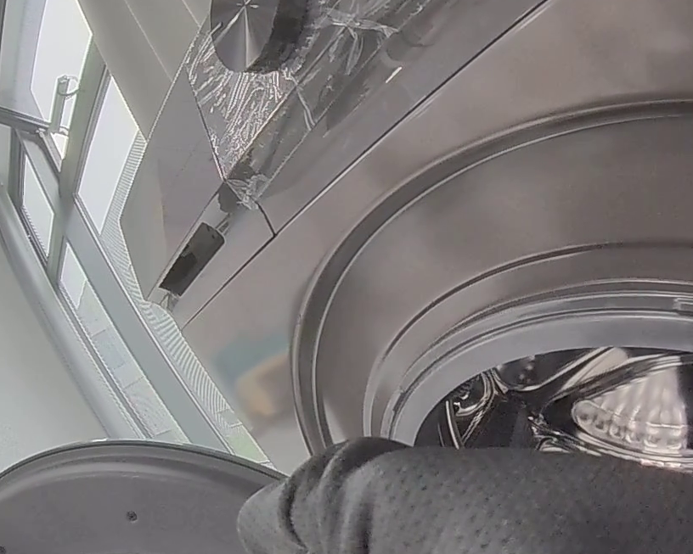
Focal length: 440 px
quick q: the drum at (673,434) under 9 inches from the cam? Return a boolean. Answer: false
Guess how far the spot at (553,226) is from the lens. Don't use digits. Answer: six inches
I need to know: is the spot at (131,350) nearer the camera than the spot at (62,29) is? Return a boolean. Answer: false
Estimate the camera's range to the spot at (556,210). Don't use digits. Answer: six inches
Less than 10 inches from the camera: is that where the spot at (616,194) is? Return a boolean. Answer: true
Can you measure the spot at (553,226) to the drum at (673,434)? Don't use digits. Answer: twenty inches
